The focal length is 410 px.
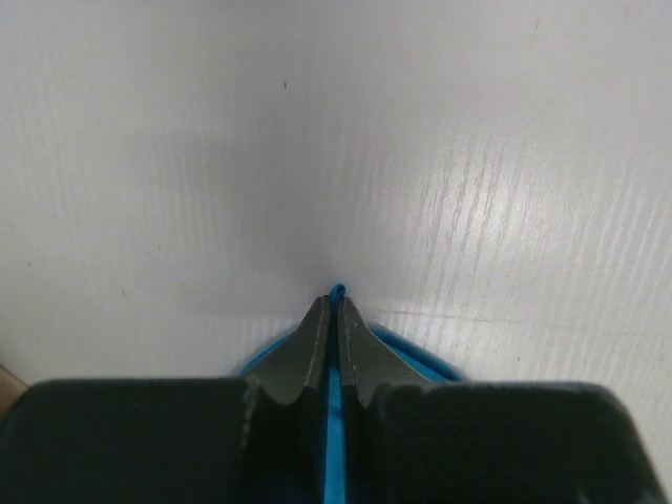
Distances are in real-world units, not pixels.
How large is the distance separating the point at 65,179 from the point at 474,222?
0.139 meters

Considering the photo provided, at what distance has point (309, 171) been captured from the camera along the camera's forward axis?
13.4 cm

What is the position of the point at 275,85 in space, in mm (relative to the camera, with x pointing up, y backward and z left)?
(55, -126, 16)

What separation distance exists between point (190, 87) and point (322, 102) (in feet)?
0.136

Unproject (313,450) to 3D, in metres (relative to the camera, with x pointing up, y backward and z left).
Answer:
(-0.033, -0.071, 0.003)

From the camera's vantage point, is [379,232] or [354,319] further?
[379,232]

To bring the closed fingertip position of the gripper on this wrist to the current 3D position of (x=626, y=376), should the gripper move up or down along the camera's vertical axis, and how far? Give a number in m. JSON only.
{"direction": "down", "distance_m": 0.026}

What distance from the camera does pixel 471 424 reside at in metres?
0.031

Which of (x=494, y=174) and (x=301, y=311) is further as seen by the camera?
(x=301, y=311)

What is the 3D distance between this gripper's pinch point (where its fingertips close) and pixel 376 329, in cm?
2.1

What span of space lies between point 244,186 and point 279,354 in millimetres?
67

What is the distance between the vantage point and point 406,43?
4.72 inches

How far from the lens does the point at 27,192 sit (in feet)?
0.465

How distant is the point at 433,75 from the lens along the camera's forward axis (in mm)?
122

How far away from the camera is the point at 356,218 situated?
0.456 feet

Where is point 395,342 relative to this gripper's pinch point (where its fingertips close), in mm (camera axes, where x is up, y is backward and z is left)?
(-13, -5, -27)

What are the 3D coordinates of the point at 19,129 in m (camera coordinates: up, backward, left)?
(0.044, -0.135, 0.101)

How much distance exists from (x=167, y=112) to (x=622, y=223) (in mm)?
154

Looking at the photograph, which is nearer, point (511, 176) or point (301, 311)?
point (511, 176)

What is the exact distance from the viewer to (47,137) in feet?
0.443

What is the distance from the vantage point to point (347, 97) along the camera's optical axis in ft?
0.413

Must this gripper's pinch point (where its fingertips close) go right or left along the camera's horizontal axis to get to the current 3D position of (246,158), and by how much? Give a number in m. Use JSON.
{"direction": "left", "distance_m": 0.025}

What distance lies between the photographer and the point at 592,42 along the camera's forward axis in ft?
0.384

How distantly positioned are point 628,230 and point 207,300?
0.150m

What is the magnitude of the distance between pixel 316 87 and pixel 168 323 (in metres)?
0.101
